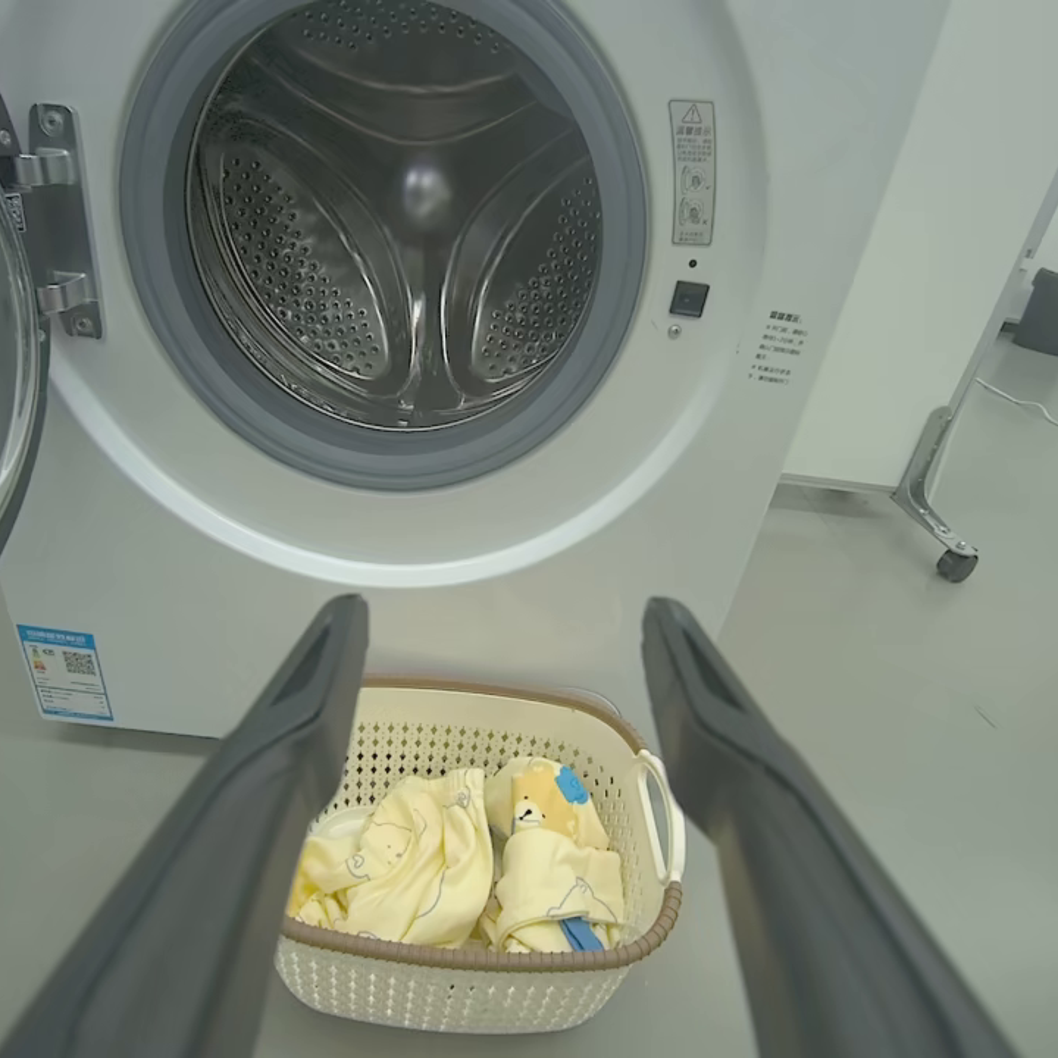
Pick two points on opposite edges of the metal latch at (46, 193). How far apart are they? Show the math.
Physical size ≈ 13.7 cm
Edges: (34, 104), (66, 332)
Size in pixels = √((66 − 34)² + (332 − 104)²) = 230 px
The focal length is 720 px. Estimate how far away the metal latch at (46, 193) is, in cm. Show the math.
Distance from the camera = focal length × physical size ÷ size in pixels = 720 × 13.7 ÷ 230 = 42.9 cm
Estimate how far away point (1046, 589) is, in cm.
119.0
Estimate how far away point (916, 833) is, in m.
0.717
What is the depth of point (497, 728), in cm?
62.1
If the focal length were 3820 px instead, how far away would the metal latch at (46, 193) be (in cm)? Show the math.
Distance from the camera = focal length × physical size ÷ size in pixels = 3820 × 13.7 ÷ 230 = 227.5 cm
